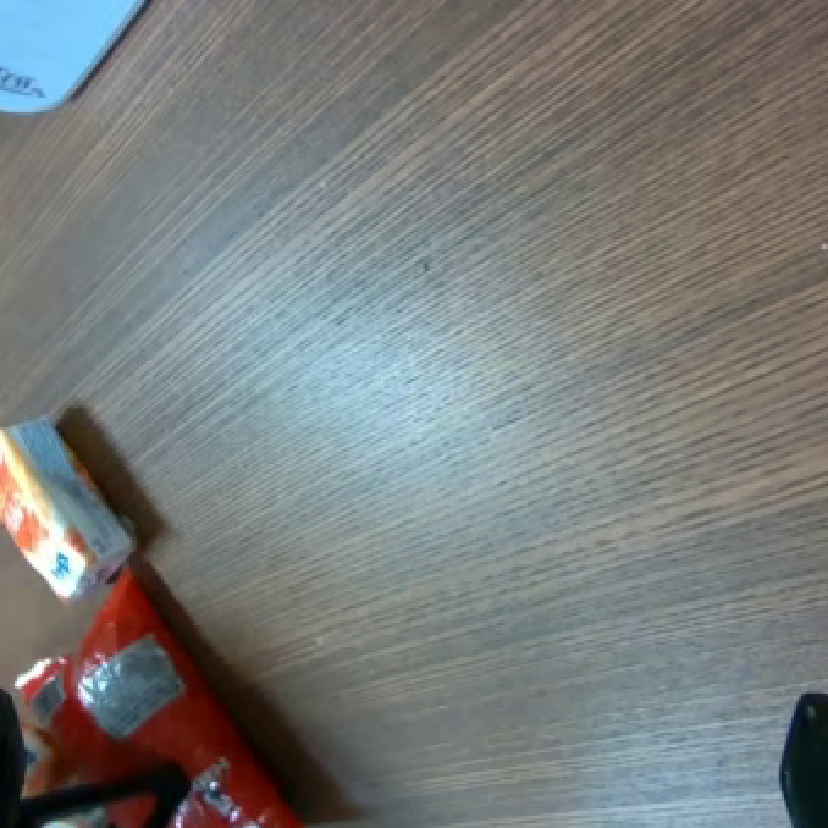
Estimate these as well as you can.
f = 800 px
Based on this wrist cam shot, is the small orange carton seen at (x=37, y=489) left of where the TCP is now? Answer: Yes
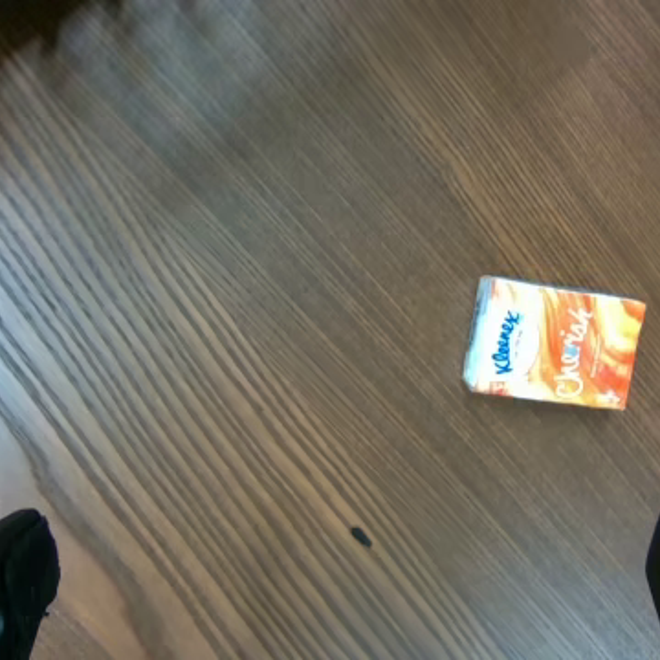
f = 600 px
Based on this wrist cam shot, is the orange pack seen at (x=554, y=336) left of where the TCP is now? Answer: No
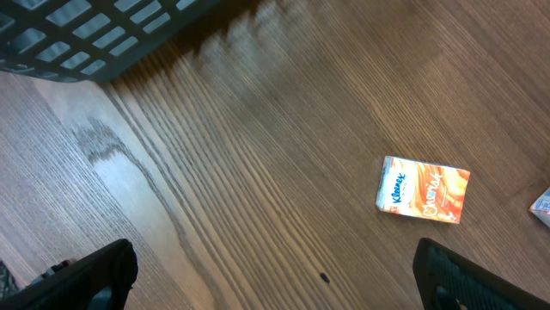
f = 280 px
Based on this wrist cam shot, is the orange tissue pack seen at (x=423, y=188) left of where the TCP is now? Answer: No
